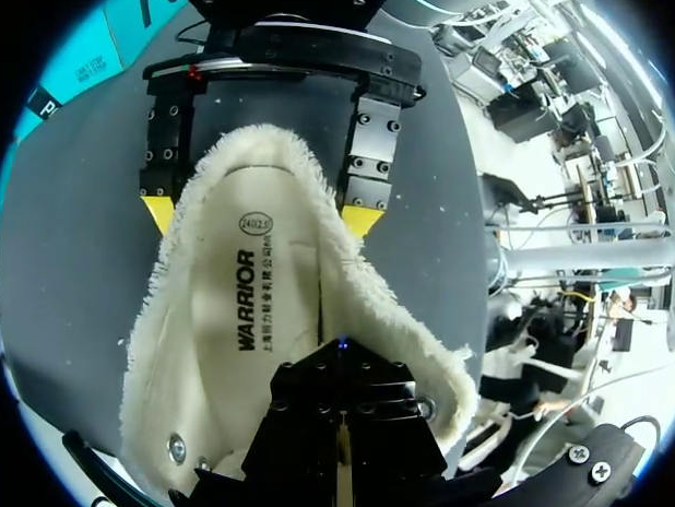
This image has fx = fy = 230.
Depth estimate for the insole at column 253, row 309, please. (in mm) approx. 103 mm
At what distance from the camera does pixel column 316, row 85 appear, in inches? approx. 6.0 in
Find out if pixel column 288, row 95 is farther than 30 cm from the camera no
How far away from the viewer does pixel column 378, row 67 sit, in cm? approx. 6.8 cm
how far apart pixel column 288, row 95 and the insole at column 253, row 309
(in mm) approx. 154 mm
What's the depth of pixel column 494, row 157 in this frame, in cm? approx. 147.4 cm
